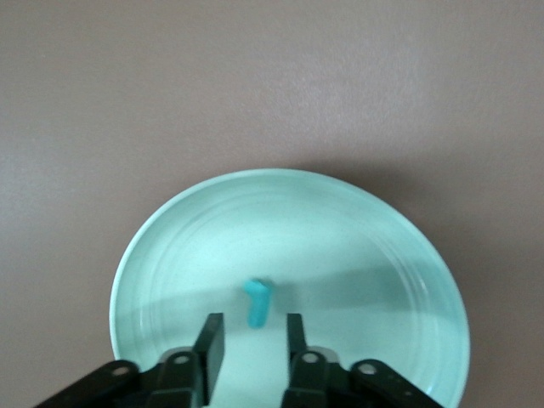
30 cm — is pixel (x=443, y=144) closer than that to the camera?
yes
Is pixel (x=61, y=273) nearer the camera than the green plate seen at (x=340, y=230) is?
no
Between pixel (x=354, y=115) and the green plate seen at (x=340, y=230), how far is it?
62 mm
